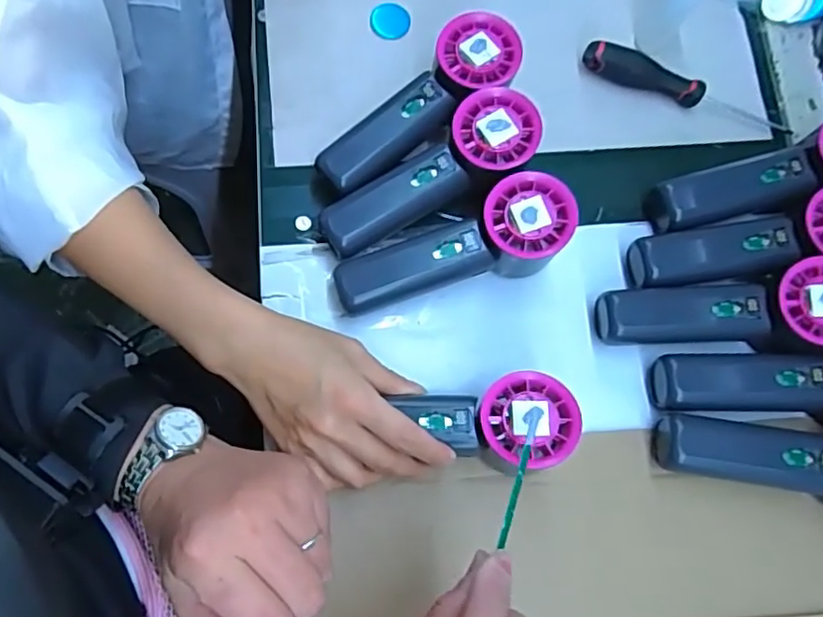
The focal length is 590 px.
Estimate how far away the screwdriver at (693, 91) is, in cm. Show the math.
Edges: (581, 53), (778, 118)
True size across the line of sight ≈ 15.5 cm
Apparent size = √((778 - 581)² + (118 - 53)²) = 207 px
Distance = focal length × true size / apparent size = 590 × 15.5 / 207 = 44.2 cm
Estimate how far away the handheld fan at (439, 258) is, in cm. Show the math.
Edges: (347, 313), (573, 195)
True size across the line of sight ≈ 17.0 cm
Apparent size = √((573 - 347)² + (313 - 195)²) = 255 px
Distance = focal length × true size / apparent size = 590 × 17.0 / 255 = 39.3 cm
